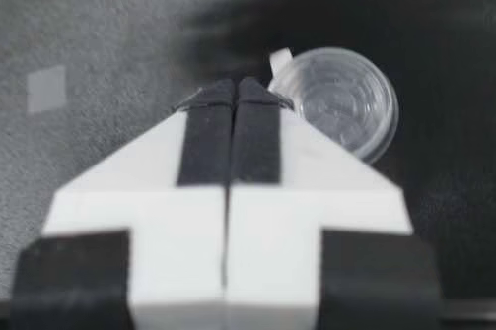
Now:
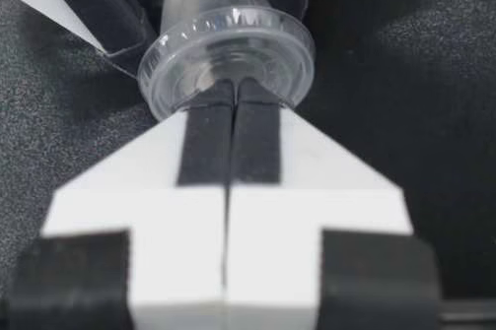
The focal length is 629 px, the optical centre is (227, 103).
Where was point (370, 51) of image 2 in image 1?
[437, 138]
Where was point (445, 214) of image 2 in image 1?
[491, 267]
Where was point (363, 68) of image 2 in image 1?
[431, 150]
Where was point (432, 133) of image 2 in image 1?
[483, 205]
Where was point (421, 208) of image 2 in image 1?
[473, 261]
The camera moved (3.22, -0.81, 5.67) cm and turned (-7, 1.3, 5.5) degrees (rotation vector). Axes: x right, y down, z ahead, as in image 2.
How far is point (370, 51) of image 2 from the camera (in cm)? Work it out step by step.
Match in image 1: (437, 138)
Lens distortion: small
Corrected for the turn = (437, 138) rotated by (7, -1.3, -5.5) degrees = (420, 42)
Shift in x = 420 − 370 = 50 px
Pixels from centre = 420 − 227 = 193 px
Depth = (focal length × move right − pixels from centre × move ahead) / shift = (629 × 3.22 − 193 × 5.67) / 50 = (2025.38 − 1094.31) / 50 = 931.07 / 50 = 18.6 cm
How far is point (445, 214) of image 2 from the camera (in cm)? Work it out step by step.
Match in image 1: (491, 267)
Lens distortion: small
Corrected for the turn = (491, 267) rotated by (7, -1.3, -5.5) degrees = (479, 162)
Shift in y = 162 − 214 = -52 px
Pixels from centre = 162 − 103 = 59 px
Depth = (focal length × move down − pixels from centre × move ahead) / shift = (629 × (-0.81) − 59 × 5.67) / (-52) = (-509.49 − 334.53) / (-52) = -844.02 / (-52) = 16.2 cm
